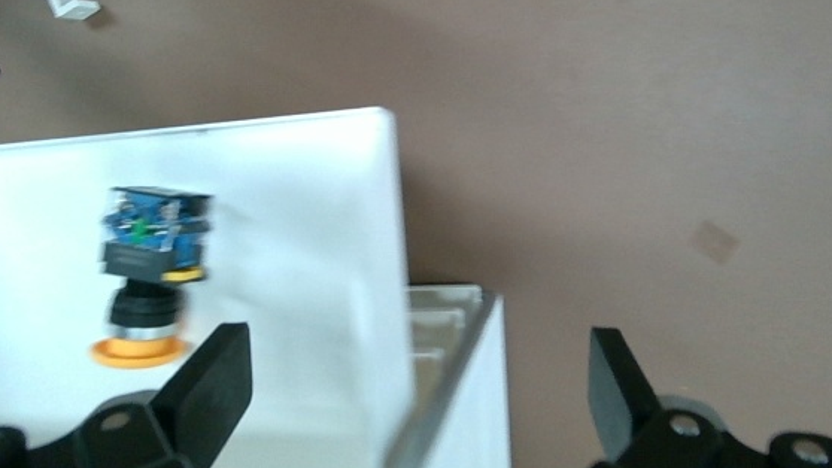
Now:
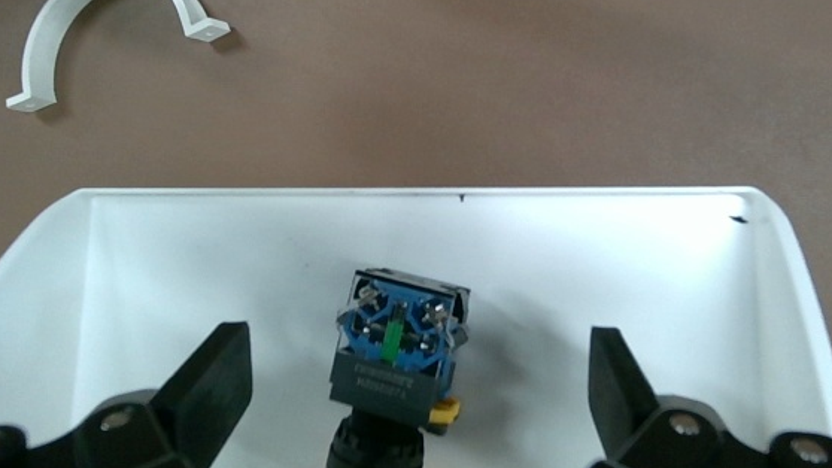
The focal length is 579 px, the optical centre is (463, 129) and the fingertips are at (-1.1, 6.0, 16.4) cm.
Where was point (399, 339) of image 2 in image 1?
[144, 229]
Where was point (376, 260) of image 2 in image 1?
[146, 179]
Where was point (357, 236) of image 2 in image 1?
[135, 164]
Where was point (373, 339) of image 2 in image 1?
[128, 231]
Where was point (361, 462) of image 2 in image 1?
[132, 311]
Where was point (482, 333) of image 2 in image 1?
[226, 224]
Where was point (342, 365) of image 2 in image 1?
[108, 250]
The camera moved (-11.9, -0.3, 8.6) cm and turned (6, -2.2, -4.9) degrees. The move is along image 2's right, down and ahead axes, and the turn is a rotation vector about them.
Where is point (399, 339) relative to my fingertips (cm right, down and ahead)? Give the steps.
Same point in image 1: (144, 229)
Lens distortion: small
Corrected for the turn = (144, 229) rotated by (-6, 2.2, 4.9) degrees = (156, 263)
Parallax in x = 156 - 399 = -243 px
Pixels from centre = 156 - 463 = -307 px
Depth = (focal length * move right - pixels from centre * move ahead) / parallax = (579 * (-11.9) - (-307) * 8.6) / (-243) = (-6890.1 - (-2640.2)) / (-243) = -4249.9 / (-243) = 17.5 cm
Right of the camera = (x - centre x) * depth / focal length = (399 - 463) * 17.5 / 579 = -1.9 cm
Down from the camera = (y - centre y) * depth / focal length = (339 - 129) * 17.5 / 579 = 6.3 cm
From the fingertips = (right, down, depth) - fingertips = (-1.9, 6.3, 17.5) - (-1.1, 6.0, 16.4) = (-0.8, 0.3, 1.1) cm
Between the fingers? maybe
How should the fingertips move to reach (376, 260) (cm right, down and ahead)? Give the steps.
Same point in image 1: (146, 179)
Lens distortion: small
Corrected for the turn = (146, 179) rotated by (-6, 2.2, 4.9) degrees = (165, 213)
Parallax in x = 165 - 376 = -211 px
Pixels from centre = 165 - 463 = -298 px
Depth = (focal length * move right - pixels from centre * move ahead) / parallax = (579 * (-11.9) - (-298) * 8.6) / (-211) = (-6890.1 - (-2562.8)) / (-211) = -4327.3 / (-211) = 20.5 cm
Right of the camera = (x - centre x) * depth / focal length = (376 - 463) * 20.5 / 579 = -3.1 cm
Down from the camera = (y - centre y) * depth / focal length = (260 - 129) * 20.5 / 579 = 4.6 cm
From the fingertips = (right, down, depth) - fingertips = (-3.1, 4.6, 20.5) - (-1.1, 6.0, 16.4) = (-2.0, -1.4, 4.1) cm
Between the fingers? no
